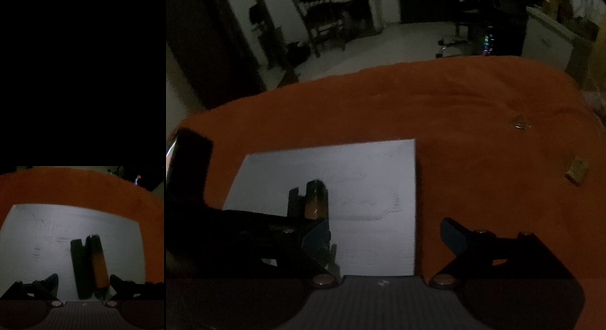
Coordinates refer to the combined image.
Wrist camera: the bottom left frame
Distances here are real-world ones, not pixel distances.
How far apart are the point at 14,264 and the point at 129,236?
0.268m

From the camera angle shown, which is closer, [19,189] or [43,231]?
[43,231]

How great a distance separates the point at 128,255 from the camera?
198mm

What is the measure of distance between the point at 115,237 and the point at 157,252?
182mm

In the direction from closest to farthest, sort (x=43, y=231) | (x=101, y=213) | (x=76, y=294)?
1. (x=76, y=294)
2. (x=43, y=231)
3. (x=101, y=213)

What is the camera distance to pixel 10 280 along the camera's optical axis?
13.7 cm

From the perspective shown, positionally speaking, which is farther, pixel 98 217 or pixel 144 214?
pixel 144 214

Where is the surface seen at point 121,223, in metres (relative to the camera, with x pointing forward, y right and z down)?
(0.227, 0.104, -0.065)

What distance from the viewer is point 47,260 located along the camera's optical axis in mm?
164

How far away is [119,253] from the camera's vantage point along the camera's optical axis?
196mm

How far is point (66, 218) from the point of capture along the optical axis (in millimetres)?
203

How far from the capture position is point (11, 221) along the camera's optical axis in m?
0.179

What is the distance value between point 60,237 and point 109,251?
10.4 centimetres

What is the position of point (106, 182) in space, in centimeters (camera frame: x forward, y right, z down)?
(32.4, 9.9, -28.0)

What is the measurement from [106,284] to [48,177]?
0.410 m

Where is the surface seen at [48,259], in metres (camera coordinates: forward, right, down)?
(0.165, -0.061, 0.020)

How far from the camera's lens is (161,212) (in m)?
0.347

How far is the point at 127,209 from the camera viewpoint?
0.282 metres

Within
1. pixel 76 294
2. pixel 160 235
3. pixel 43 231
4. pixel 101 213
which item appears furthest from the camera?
pixel 160 235

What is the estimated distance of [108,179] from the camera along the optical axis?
34.5 cm

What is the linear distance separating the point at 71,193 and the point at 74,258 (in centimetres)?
22.3

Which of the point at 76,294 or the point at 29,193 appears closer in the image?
the point at 76,294

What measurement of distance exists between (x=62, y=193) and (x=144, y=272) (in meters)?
0.319
